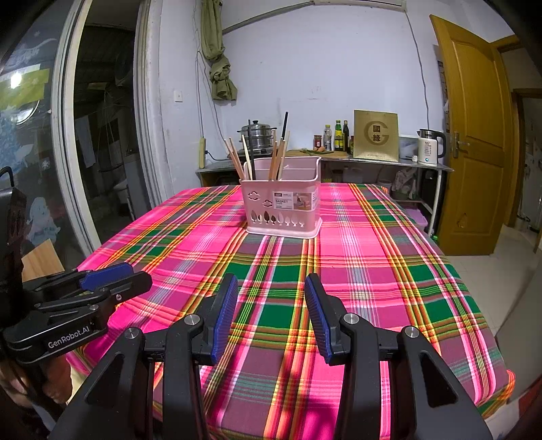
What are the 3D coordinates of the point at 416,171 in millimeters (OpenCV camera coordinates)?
(1119, -424, 1261)

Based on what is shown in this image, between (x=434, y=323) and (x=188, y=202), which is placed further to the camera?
(x=188, y=202)

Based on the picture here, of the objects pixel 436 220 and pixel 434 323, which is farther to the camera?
pixel 436 220

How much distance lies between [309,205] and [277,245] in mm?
90

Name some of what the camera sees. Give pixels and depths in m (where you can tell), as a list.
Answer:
- kettle (429, 147): 0.941 m
- gold box (375, 135): 1.048 m
- wooden door (474, 135)

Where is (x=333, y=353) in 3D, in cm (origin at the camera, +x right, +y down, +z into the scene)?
(2.3, 4.5, 6.1)

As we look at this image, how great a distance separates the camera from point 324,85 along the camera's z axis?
1344 millimetres

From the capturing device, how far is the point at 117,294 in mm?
118

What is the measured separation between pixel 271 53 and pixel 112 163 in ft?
8.20

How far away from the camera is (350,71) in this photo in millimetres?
1222

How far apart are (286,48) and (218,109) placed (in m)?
0.82

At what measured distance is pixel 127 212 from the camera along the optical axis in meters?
2.26

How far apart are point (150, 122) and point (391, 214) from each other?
137.7cm

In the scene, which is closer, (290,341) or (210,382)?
(210,382)

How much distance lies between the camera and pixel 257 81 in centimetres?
146.9

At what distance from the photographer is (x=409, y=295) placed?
0.709ft

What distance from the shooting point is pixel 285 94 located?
1.47 m

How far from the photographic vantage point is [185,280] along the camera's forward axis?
297 mm
